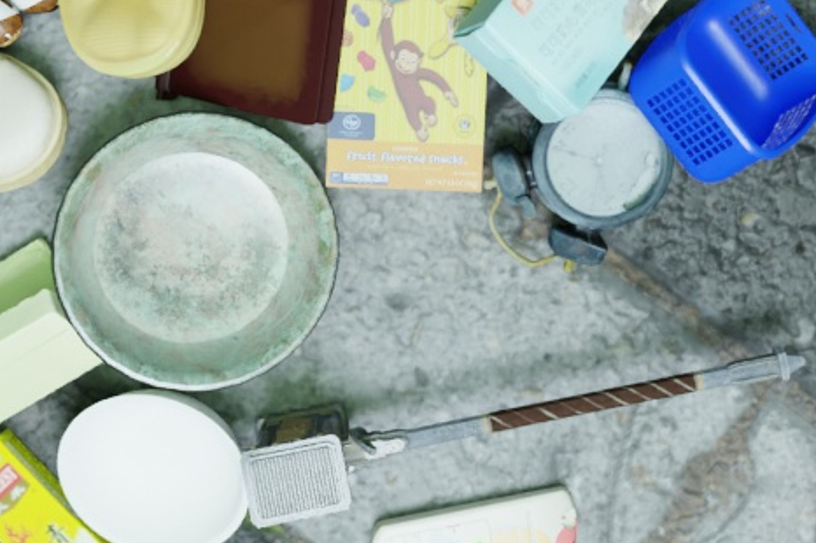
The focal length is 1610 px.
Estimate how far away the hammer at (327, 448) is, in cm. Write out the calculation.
Opposite edges: (244, 477), (803, 363)
Real span parallel to the image plane ≈ 32.8 cm
Apparent span = √((803 − 244)² + (477 − 363)²) = 571 px
Distance from the camera = focal length × real span ÷ apparent span = 1610 × 32.8 ÷ 571 = 92.5 cm
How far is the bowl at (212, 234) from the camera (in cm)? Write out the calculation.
Opposite edges: (52, 247), (339, 249)
Real span parallel to the image plane ≈ 16.4 cm
Apparent span = √((339 − 52)² + (249 − 247)²) = 287 px
Distance from the camera = focal length × real span ÷ apparent span = 1610 × 16.4 ÷ 287 = 92.0 cm
